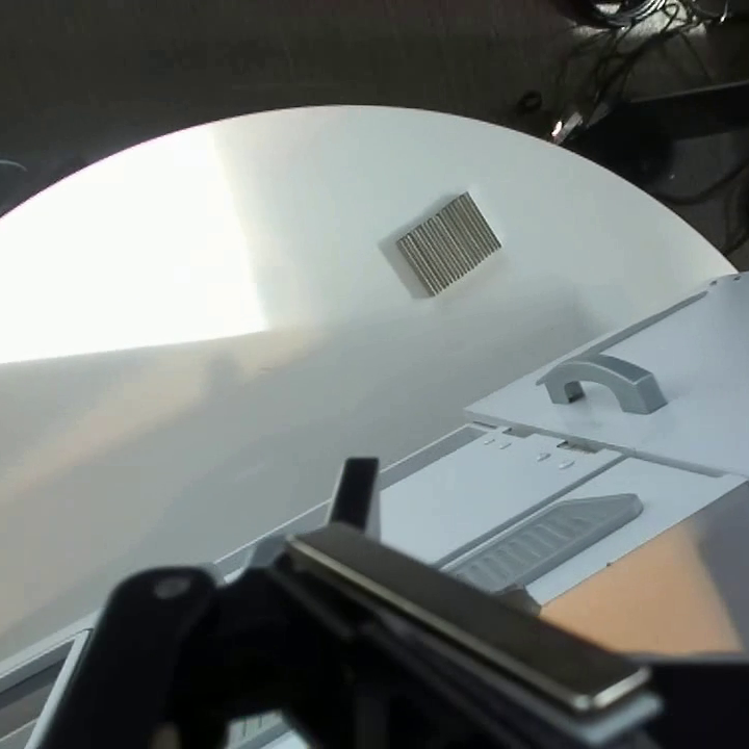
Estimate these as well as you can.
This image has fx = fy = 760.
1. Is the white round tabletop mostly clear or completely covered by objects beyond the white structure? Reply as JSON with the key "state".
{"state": "mostly clear"}
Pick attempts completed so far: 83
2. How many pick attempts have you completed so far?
83 pick attempts
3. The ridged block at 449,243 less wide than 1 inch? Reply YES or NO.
NO
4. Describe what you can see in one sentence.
A small ridged metallic-looking block sits on a sunlit round white table, beside a white structure with a grey handle, with dark gripper parts blurred in the foreground.
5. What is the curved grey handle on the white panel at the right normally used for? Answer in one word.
Pulling
